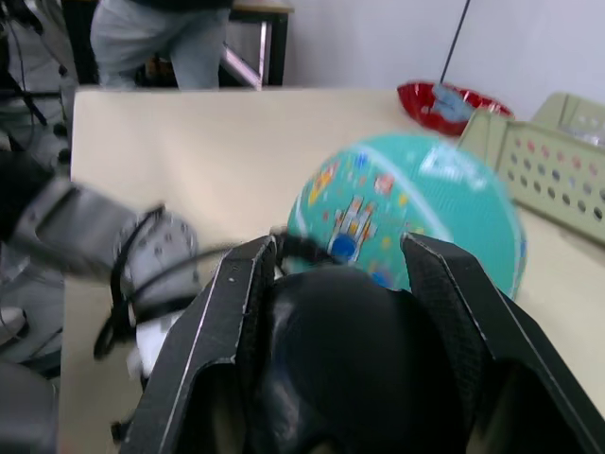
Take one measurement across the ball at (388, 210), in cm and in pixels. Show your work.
Physical span: about 14.5 cm
Endpoints: (294, 204), (519, 220)
Span in pixels = sqrt((519 - 294)^2 + (220 - 204)^2) = 226 px
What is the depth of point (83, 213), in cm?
25.3
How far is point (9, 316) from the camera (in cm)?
103.1
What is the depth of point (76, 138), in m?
0.529
